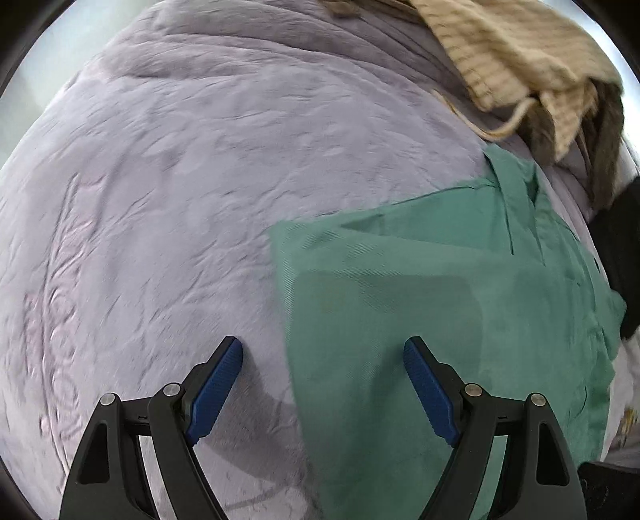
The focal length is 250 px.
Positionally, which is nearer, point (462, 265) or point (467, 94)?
point (462, 265)

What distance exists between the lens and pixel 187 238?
0.376 feet

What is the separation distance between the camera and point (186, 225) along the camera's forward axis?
117mm

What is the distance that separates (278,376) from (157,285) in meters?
0.075

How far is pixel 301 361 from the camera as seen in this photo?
0.105 meters

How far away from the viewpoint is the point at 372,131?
6.80 inches

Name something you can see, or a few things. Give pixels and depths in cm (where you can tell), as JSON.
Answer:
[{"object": "beige ribbed garment", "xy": [511, 51]}, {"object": "green garment", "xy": [440, 320], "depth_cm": 11.8}, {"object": "lilac plush blanket", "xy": [180, 191], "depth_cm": 12.2}]

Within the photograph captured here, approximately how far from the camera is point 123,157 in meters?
0.118

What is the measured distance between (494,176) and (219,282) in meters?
0.249

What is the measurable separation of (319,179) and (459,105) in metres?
0.283

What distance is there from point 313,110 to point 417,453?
0.242 m

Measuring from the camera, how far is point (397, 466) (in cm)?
9.3

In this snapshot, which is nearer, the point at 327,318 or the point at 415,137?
the point at 327,318

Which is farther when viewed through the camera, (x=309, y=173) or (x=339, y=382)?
(x=309, y=173)

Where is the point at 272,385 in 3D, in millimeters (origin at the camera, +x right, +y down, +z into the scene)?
(-22, 54, 103)

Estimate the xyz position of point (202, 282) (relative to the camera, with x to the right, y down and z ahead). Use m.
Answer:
(-0.057, 0.007, 0.110)

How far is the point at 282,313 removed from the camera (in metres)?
0.113

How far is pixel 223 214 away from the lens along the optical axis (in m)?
0.124
